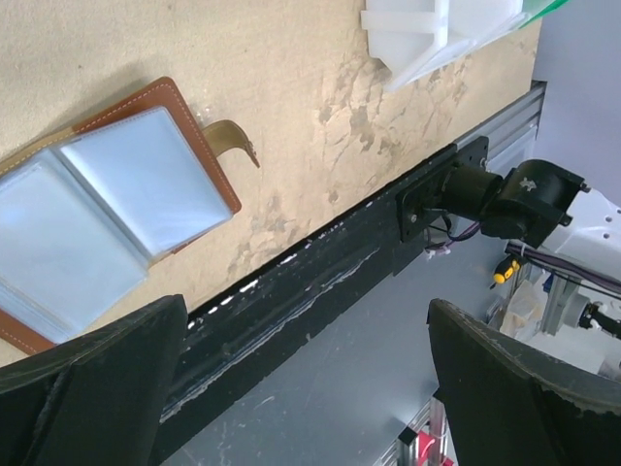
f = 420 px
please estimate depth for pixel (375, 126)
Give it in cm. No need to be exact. 41 centimeters.
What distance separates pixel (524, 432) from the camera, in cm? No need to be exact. 8 centimeters.
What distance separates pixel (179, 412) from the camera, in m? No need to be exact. 0.35 meters.
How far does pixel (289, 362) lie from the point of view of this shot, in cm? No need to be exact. 43 centimeters.
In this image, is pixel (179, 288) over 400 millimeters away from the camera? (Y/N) N.
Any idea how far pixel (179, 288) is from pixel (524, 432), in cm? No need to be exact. 28 centimeters.
